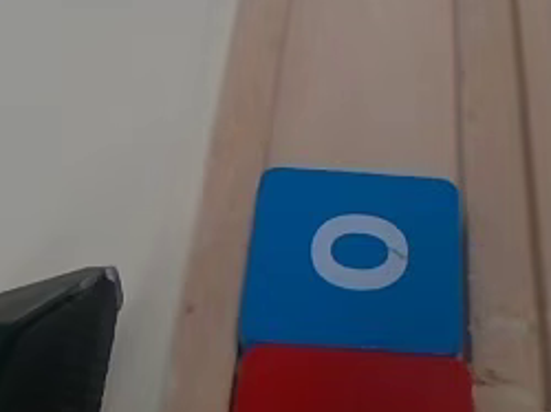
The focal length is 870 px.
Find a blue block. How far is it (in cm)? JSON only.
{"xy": [355, 254], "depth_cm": 13.0}
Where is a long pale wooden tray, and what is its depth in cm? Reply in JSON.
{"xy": [395, 47], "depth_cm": 17.5}
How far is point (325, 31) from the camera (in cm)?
17.8
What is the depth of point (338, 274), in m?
0.128
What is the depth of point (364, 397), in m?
0.116
